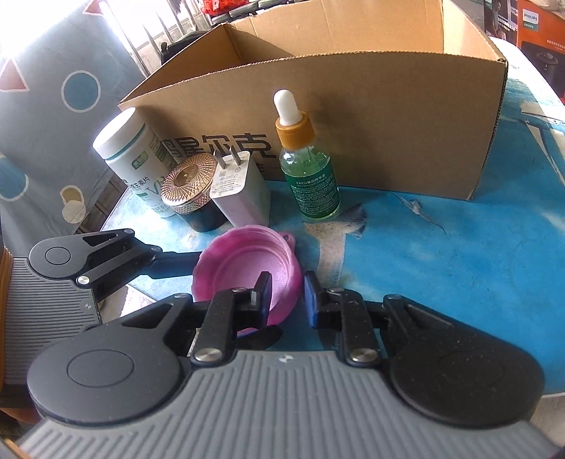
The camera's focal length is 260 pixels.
<question>Camera-to-blue counter at (441, 265) range?</question>
<answer>About 15.0 centimetres.</answer>
<question>depth check: the spot at pixel (131, 109) vs the spot at pixel (348, 332), which is farther</question>
<answer>The spot at pixel (131, 109).</answer>
<question>Guess how far the point at (247, 268) is from the lens.</question>
<answer>About 16.7 centimetres.</answer>
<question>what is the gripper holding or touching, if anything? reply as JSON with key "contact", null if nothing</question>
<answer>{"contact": "pink cup-like item"}</answer>
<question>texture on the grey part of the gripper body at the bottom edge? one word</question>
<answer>Ribbed</answer>
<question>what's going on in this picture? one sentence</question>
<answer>Black-and-grey grippers reach in around a pink cup-like item on a blue tabletop, with small bottles, a white plug adapter and an open cardboard box behind it.</answer>
